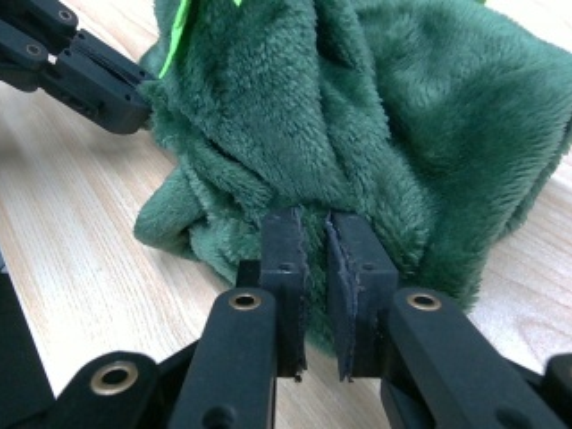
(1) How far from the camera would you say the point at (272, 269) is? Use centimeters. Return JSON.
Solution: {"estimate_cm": 7.5}
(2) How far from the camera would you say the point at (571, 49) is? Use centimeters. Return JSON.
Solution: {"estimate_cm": 16.2}
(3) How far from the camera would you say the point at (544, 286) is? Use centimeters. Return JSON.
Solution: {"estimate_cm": 12.0}
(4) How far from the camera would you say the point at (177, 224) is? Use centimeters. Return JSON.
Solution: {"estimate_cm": 12.7}
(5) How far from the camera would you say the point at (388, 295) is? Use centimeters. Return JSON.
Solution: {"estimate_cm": 7.3}
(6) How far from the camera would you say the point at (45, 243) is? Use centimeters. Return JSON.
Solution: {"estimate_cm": 18.0}
